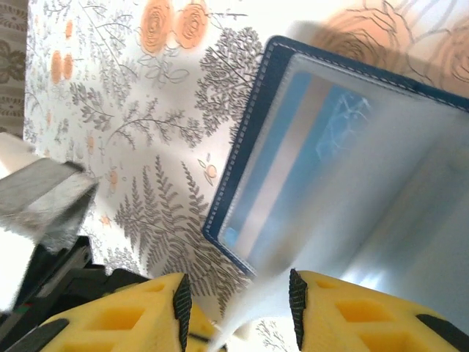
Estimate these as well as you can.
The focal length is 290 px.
Q1. What lateral and vertical jog brings the TCP onto the line toward the pale sheet at (381, 220) (inches)? Round it. Digits only. Count left and up as positive.
A1. -2, 0

Q2. Is the blue card at (292, 146) on the gripper's line, within 1in?
A2. No

